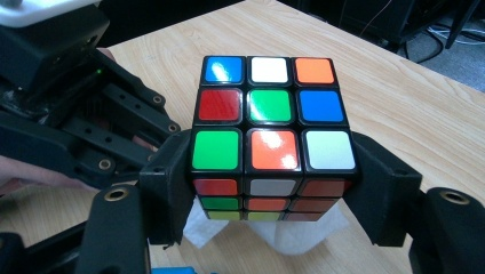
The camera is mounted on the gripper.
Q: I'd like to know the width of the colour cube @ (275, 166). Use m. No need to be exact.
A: approximately 0.05 m
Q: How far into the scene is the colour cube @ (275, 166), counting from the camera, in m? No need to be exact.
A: approximately 0.07 m
